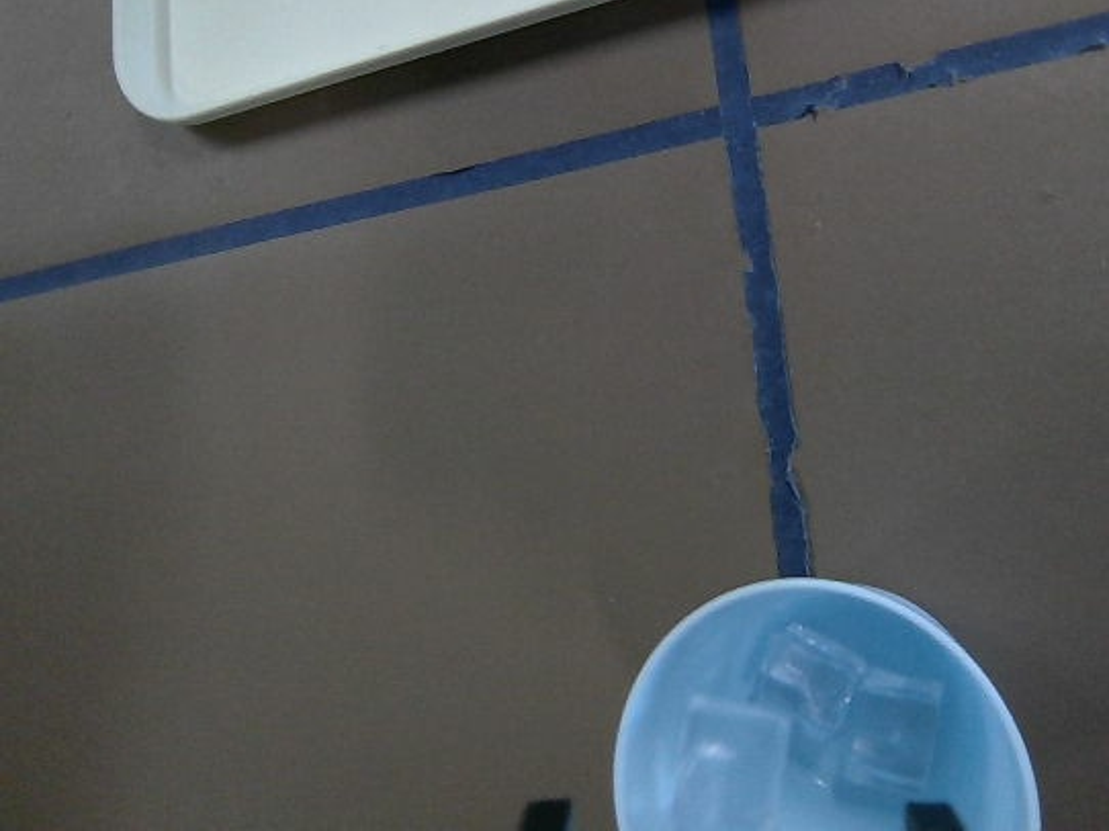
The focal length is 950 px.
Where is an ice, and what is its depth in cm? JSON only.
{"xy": [889, 739], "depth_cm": 23.2}
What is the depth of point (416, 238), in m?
0.311
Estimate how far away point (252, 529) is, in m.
0.317
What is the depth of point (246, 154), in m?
0.338
